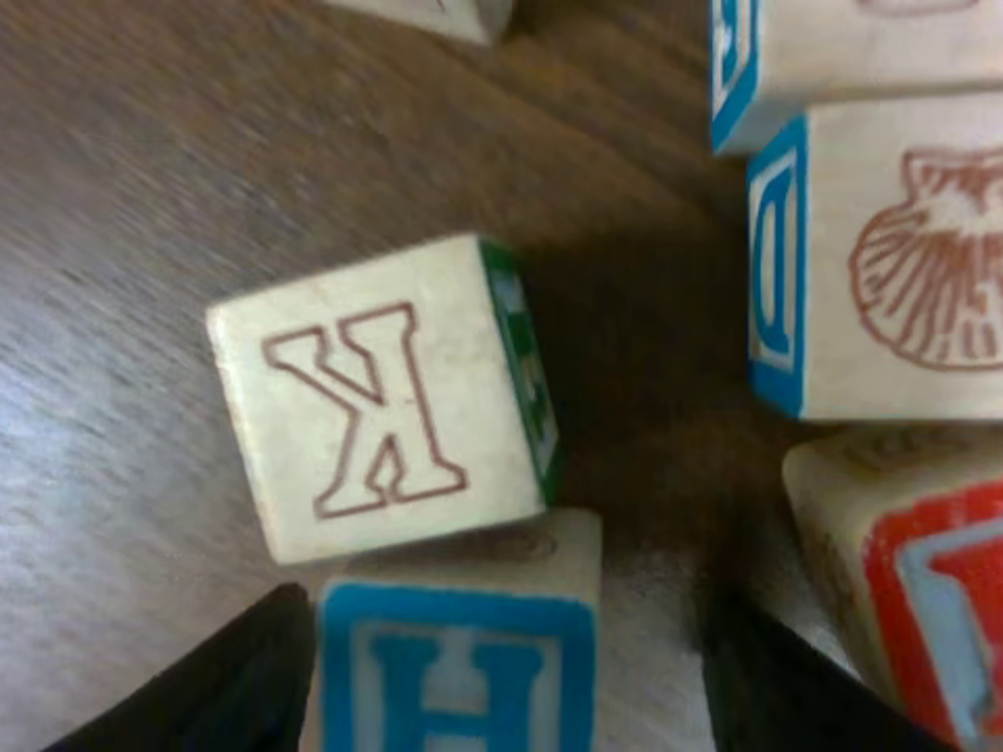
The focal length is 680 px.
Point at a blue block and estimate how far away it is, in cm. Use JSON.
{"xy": [458, 665], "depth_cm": 7.1}
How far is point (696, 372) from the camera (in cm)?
9.7
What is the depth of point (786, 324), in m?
0.072
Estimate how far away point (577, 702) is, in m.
0.070
